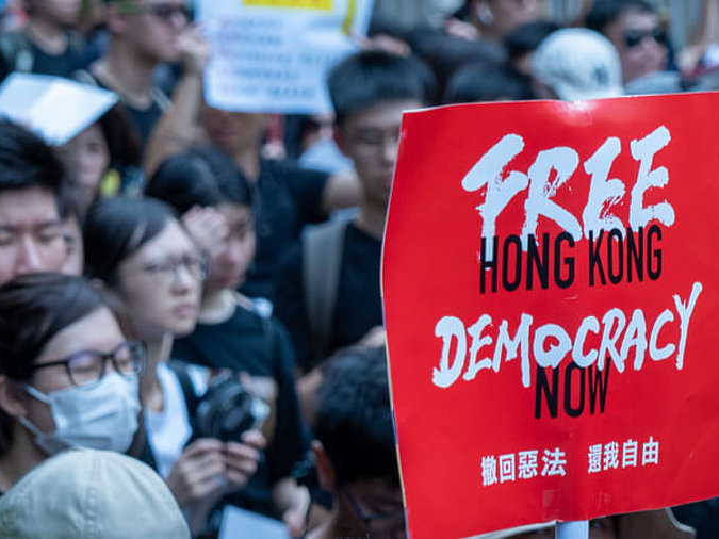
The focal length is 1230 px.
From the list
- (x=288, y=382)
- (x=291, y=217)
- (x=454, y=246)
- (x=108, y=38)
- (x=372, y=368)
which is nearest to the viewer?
(x=454, y=246)

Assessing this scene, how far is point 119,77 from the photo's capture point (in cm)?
565

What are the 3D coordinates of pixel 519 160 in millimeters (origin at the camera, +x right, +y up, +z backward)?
(263, 179, -2015)

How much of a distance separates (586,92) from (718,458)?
361 centimetres

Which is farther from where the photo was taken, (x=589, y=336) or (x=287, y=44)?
(x=287, y=44)

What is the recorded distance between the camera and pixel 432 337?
1.98 m

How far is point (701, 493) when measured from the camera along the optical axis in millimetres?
2197

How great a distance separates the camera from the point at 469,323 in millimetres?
2008

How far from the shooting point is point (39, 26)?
6646mm

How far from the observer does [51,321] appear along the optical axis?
118 inches

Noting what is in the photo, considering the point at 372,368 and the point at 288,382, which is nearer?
the point at 372,368

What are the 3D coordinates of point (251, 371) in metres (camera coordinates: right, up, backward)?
(-0.35, -0.33, -4.04)

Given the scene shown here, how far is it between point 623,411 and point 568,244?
0.31 meters

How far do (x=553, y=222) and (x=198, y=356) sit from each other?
2.26m

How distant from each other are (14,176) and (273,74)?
86.9 inches

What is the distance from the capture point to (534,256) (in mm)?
2039

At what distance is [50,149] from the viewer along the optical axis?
12.2ft

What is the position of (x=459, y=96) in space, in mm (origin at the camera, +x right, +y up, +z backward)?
(440, 760, -5387)

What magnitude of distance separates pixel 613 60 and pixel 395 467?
3469 mm

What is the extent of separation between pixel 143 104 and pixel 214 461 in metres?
2.78

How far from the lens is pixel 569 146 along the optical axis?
80.2 inches

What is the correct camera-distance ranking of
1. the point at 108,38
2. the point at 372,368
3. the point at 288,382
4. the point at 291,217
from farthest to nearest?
1. the point at 108,38
2. the point at 291,217
3. the point at 288,382
4. the point at 372,368
